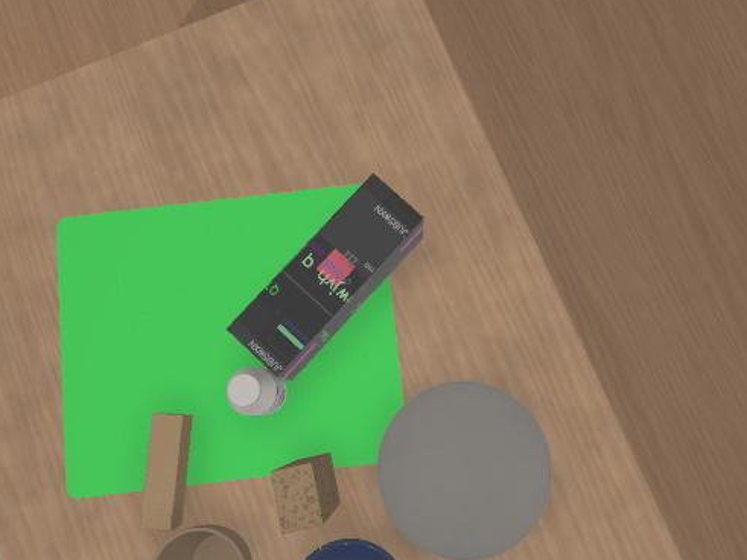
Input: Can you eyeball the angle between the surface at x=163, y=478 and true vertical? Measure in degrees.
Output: 90 degrees
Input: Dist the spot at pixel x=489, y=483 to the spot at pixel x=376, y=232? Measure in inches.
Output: 12 in
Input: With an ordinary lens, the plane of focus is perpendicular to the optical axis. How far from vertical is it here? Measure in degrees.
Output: 82 degrees
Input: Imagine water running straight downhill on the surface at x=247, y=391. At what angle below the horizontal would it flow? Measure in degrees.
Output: 1 degree
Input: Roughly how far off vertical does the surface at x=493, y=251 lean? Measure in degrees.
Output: 90 degrees
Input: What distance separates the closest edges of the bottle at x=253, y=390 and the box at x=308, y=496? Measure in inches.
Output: 2 in
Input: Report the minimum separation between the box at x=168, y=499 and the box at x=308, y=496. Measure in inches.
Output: 5 in
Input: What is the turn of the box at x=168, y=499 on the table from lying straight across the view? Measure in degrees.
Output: 86 degrees
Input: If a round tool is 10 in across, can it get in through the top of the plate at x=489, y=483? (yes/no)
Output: no
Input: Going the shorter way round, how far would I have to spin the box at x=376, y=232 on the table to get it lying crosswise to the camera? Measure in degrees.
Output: 47 degrees
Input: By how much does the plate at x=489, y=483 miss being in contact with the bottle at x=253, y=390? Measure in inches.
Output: 4 in
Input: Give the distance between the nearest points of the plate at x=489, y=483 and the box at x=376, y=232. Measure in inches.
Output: 4 in
